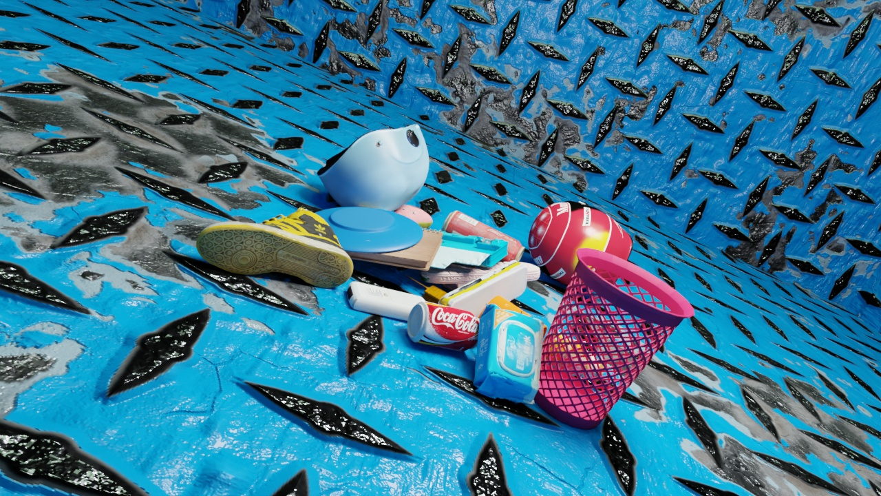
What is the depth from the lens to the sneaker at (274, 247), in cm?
97.5
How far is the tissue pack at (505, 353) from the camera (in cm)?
93.7
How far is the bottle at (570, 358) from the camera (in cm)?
107.1
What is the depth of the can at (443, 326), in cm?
97.3
